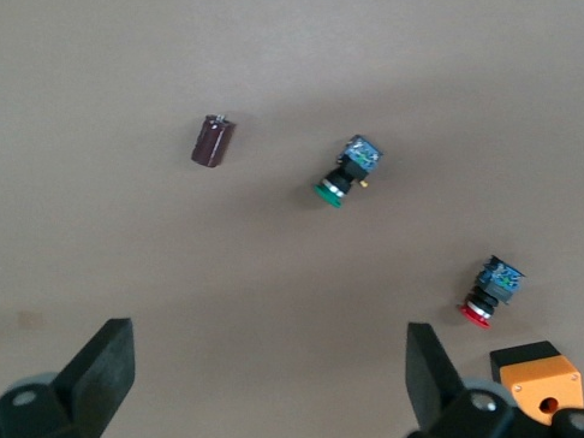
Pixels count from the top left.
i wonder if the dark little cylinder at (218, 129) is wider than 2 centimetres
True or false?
true
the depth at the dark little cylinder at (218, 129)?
49.4 centimetres
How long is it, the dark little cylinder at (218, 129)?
5.7 centimetres
